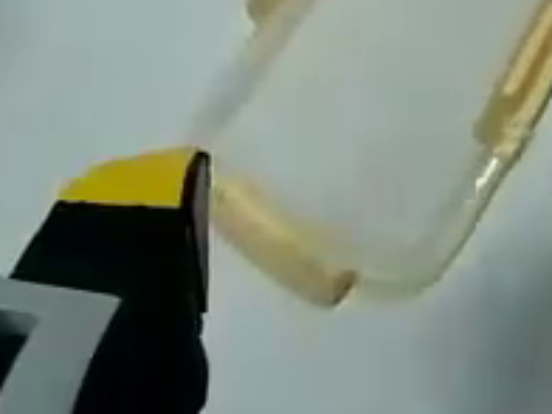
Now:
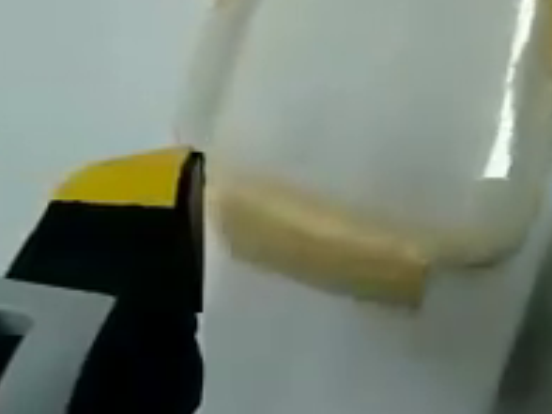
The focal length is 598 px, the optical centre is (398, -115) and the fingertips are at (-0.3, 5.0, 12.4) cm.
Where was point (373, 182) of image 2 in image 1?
[330, 207]
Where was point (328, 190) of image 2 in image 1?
[295, 203]
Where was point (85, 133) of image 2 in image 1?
[127, 116]
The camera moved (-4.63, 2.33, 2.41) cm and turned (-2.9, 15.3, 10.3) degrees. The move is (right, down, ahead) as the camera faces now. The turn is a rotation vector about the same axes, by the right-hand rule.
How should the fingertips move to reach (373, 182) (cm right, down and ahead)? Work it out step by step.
In image 1: (330, 207)
Lens distortion: noticeable, but triangulation still works here
With the camera's turn undone = (330, 207) rotated by (2.9, -15.3, -10.3) degrees = (224, 207)
Shift in x = 224 − 373 = -149 px
Pixels from centre = 224 − 398 = -174 px
Depth = (focal length × move right − pixels from centre × move ahead) / shift = (598 × (-4.63) − (-174) × 2.41) / (-149) = (-2768.74 − (-419.34)) / (-149) = -2349.4 / (-149) = 15.8 cm
Right of the camera ≈ -0.7 cm
Down from the camera ≈ 8.6 cm
Offset = (right, down, depth) − fingertips = (-0.7, 8.6, 15.8) − (-0.3, 5.0, 12.4) = (-0.4, 3.6, 3.4) cm
Between the fingers? no
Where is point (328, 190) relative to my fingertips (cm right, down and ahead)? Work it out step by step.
In image 1: (295, 203)
Lens distortion: noticeable, but triangulation still works here
With the camera's turn undone = (295, 203) rotated by (2.9, -15.3, -10.3) degrees = (186, 215)
Shift in x = 186 − 328 = -142 px
Pixels from centre = 186 − 398 = -212 px
Depth = (focal length × move right − pixels from centre × move ahead) / shift = (598 × (-4.63) − (-212) × 2.41) / (-142) = (-2768.74 − (-510.92)) / (-142) = -2257.82 / (-142) = 15.9 cm
Right of the camera ≈ -2.1 cm
Down from the camera ≈ 9.0 cm
Offset = (right, down, depth) − fingertips = (-2.1, 9.0, 15.9) − (-0.3, 5.0, 12.4) = (-1.8, 4.0, 3.5) cm
Between the fingers? no
